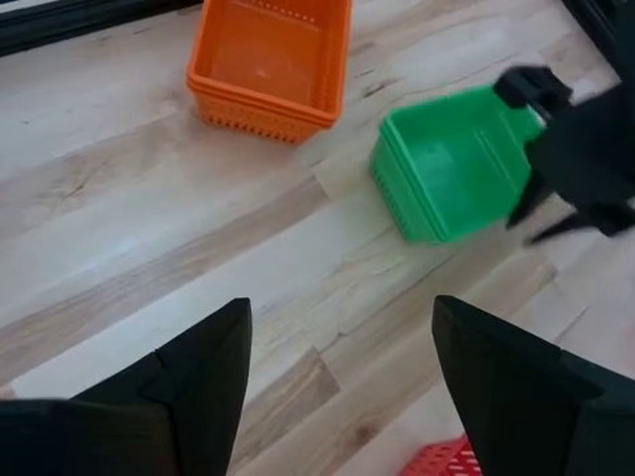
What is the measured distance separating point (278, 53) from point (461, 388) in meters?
0.370

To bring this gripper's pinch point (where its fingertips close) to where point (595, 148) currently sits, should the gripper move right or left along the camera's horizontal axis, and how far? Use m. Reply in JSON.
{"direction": "right", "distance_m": 0.144}

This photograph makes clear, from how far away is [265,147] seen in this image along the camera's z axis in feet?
1.221

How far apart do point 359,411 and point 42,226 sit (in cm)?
26.9

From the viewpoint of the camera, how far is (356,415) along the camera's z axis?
0.327 meters

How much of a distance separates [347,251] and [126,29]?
0.885ft

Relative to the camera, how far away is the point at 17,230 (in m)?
0.287

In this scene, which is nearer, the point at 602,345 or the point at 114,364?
the point at 114,364

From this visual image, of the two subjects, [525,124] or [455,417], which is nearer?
[455,417]

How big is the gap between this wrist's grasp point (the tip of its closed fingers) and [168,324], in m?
0.227

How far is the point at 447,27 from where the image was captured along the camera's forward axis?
19.77 inches

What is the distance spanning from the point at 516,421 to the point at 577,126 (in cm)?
22.4

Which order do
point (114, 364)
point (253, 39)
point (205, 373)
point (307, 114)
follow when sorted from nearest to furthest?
point (205, 373) < point (114, 364) < point (307, 114) < point (253, 39)

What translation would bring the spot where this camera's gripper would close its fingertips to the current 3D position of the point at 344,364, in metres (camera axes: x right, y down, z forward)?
(0.015, 0.079, 0.227)

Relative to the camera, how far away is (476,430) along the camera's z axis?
0.280 feet

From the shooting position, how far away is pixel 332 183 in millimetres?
384

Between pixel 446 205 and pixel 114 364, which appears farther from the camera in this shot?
pixel 446 205

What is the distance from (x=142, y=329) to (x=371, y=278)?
0.610ft

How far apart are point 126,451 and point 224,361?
33 millimetres

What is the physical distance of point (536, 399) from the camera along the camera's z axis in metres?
0.066

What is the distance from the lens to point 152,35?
0.370m

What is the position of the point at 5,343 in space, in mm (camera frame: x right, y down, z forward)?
(-201, 68, 265)

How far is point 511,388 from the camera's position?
7.3 cm

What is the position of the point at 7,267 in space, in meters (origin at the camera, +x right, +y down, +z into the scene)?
(-0.209, 0.020, 0.279)

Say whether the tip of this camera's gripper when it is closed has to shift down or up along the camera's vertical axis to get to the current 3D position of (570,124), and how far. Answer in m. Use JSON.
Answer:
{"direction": "up", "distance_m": 0.084}

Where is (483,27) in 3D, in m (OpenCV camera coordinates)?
(0.200, -0.255, 0.525)

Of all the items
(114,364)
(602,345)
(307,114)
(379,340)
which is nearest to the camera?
(114,364)
